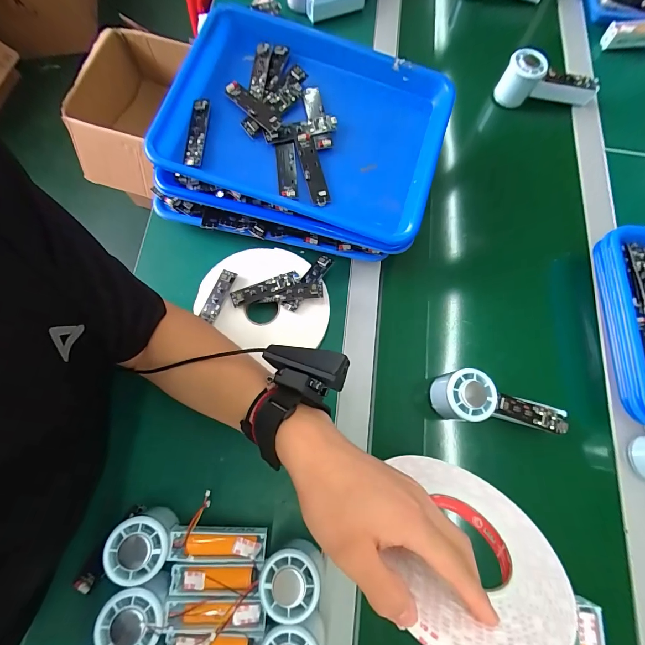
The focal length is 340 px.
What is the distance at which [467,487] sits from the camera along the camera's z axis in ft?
1.065

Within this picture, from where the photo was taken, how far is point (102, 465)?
0.367 metres

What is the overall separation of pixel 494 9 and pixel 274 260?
0.739 metres

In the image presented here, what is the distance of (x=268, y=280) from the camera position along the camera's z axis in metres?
0.441

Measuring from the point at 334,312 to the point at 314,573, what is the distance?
0.959ft

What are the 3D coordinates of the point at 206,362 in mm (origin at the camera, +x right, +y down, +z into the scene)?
(-109, 37, 316)

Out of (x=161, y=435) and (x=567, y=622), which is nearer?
(x=567, y=622)

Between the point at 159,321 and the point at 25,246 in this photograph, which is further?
the point at 159,321

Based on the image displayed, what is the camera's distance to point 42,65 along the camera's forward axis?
4.449 ft

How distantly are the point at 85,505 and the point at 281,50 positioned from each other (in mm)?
562

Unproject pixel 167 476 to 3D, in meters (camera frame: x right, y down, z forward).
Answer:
(-0.181, 0.180, 0.394)

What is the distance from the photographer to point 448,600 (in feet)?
0.737

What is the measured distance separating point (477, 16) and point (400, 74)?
1.631 ft

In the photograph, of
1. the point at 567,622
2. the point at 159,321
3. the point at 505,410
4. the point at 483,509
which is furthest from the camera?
the point at 505,410

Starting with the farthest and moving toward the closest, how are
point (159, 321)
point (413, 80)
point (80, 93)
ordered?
point (80, 93) → point (413, 80) → point (159, 321)

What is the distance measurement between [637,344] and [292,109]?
0.522m

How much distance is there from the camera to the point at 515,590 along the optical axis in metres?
0.242

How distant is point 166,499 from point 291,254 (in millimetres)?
335

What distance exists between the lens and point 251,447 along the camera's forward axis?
40.3cm

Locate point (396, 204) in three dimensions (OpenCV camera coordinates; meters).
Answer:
(0.094, -0.149, 0.426)

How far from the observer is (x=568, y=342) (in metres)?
0.831

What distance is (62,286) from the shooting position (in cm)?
26.3

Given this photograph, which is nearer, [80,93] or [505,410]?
[505,410]
